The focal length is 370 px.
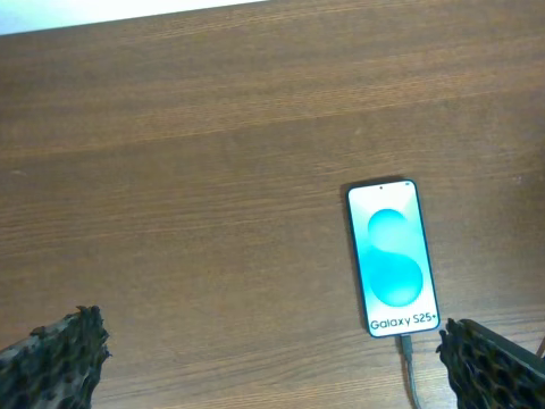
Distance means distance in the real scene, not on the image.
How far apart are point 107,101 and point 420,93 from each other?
35.9 centimetres

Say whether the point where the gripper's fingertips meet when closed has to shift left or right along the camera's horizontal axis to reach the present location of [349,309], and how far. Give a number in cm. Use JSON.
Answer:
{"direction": "right", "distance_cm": 8.1}

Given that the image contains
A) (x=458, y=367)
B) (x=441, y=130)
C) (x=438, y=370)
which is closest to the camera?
(x=458, y=367)

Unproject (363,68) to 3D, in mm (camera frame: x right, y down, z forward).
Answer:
(106, -157, 423)

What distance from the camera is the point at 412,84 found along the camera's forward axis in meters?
0.420

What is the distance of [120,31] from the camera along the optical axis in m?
0.434

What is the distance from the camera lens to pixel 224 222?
40.5 cm

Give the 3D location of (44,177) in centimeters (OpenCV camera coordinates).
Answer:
(-25.3, -3.0, 41.4)

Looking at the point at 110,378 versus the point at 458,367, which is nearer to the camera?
the point at 458,367

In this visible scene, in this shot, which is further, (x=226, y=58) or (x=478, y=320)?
(x=226, y=58)

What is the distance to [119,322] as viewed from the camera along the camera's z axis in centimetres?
39.3

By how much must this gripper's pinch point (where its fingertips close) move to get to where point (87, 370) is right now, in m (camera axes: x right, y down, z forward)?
(-0.049, 0.010, 0.001)

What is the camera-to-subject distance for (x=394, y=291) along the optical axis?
1.252 ft

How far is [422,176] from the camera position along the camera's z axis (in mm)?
407

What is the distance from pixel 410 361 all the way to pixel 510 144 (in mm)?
266

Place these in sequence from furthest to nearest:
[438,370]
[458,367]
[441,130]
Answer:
[441,130] > [438,370] > [458,367]

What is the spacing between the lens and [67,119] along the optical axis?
0.422 metres

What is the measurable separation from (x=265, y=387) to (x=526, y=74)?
18.09 inches

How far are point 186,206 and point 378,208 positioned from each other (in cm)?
20.8

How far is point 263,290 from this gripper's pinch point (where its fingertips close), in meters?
0.305

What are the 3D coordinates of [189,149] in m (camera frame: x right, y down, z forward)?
(-0.093, -0.062, 0.415)

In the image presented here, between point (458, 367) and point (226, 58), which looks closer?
point (458, 367)

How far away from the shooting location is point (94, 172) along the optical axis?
41.4 cm

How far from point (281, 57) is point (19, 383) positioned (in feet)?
1.361

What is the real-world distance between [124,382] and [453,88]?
486 mm

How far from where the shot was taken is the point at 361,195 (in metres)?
0.395

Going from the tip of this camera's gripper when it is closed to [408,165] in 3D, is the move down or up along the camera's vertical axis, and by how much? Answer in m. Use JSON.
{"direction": "up", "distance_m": 0.078}
